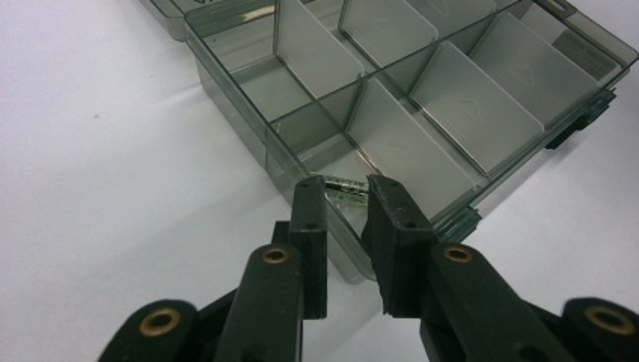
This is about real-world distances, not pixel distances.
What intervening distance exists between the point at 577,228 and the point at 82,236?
0.232 m

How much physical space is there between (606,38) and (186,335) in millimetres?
246

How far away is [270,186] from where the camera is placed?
152 millimetres

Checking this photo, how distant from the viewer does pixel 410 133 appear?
13.2cm

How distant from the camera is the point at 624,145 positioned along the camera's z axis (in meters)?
0.202

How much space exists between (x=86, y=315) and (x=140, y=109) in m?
0.095

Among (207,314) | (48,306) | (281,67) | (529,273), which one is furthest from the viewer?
(281,67)

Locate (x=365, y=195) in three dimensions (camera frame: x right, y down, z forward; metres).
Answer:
(0.021, 0.007, 0.148)

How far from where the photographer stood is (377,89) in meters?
0.134

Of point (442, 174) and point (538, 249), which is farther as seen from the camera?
point (538, 249)

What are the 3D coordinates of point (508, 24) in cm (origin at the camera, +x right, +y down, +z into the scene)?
(10.1, -8.2, 17.1)

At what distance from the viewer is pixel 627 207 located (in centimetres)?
17.9

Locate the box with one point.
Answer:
(452, 113)

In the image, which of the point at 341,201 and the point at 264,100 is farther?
the point at 264,100

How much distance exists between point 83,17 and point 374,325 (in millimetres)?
220

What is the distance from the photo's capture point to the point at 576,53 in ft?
0.625

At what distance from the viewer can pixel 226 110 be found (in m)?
0.156

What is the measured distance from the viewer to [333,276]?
13.6 cm
